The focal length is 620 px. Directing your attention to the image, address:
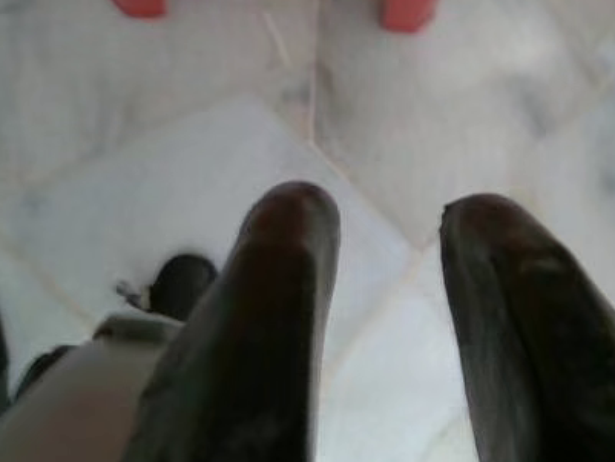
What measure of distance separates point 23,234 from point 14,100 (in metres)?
0.138

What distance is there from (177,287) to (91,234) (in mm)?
107

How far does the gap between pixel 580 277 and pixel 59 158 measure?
65.4 centimetres

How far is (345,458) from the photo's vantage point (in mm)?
690

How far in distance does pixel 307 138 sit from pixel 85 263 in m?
0.265

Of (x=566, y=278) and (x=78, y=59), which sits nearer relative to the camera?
(x=566, y=278)

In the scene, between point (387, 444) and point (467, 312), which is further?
point (387, 444)

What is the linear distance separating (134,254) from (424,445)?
0.377 metres

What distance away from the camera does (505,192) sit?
2.267ft

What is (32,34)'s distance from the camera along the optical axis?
642mm

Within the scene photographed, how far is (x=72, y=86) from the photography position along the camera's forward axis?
0.648 metres

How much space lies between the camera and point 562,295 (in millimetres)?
68

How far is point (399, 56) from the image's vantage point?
0.670 m

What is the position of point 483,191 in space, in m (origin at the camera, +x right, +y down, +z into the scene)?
(0.200, -0.047, 0.688)

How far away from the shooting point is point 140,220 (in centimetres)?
66.1

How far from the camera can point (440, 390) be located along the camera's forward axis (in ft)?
2.277

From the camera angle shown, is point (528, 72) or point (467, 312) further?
point (528, 72)

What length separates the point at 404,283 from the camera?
685mm

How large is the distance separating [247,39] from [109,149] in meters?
0.187

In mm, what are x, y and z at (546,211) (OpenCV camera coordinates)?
(276, -24, 697)

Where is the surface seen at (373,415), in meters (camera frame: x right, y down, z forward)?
(0.072, 0.198, 0.689)
